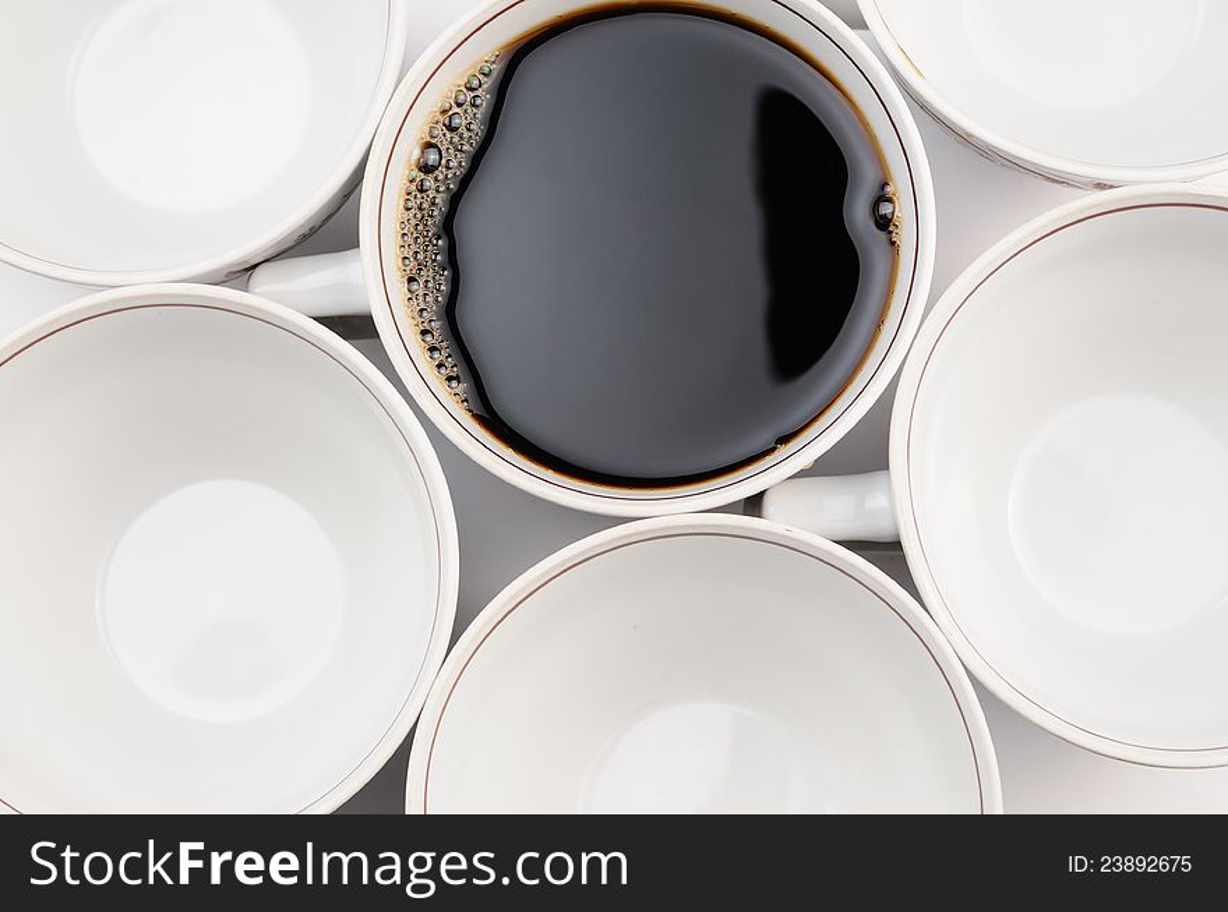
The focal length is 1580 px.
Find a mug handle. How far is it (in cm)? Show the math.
Position in the image: (836, 506)
Endpoints: (762, 501), (895, 511)
Apparent size = sqrt((895 - 762)**2 + (511 - 501)**2) = 133 px
True size ~ 2.0 cm
Distance from the camera = focal length * true size / apparent size = 1580 * 2.0 / 133 = 23.8 cm
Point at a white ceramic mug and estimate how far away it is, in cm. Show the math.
Position in the image: (704, 686)
Endpoints: (431, 690), (971, 690)
Apparent size = 971 - 431 = 540 px
True size ~ 8.7 cm
Distance from the camera = focal length * true size / apparent size = 1580 * 8.7 / 540 = 25.5 cm
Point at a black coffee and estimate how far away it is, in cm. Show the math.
Position in the image: (649, 246)
Endpoints: (406, 267), (896, 225)
Apparent size = sqrt((896 - 406)**2 + (267 - 225)**2) = 492 px
True size ~ 8.2 cm
Distance from the camera = focal length * true size / apparent size = 1580 * 8.2 / 492 = 26.3 cm
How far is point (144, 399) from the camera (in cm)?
26.0
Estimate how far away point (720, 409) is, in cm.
26.0
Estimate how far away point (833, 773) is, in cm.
26.1
